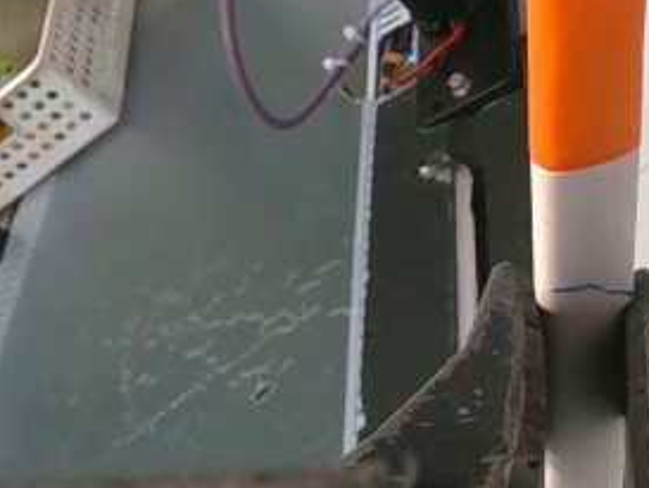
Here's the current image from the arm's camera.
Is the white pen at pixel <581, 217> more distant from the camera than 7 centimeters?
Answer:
yes
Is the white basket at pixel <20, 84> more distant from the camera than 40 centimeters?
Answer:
yes
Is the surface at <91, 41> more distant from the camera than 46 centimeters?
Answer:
yes
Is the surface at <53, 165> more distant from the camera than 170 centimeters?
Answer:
no
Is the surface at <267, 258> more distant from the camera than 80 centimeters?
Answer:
no
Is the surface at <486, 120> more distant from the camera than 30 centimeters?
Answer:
yes
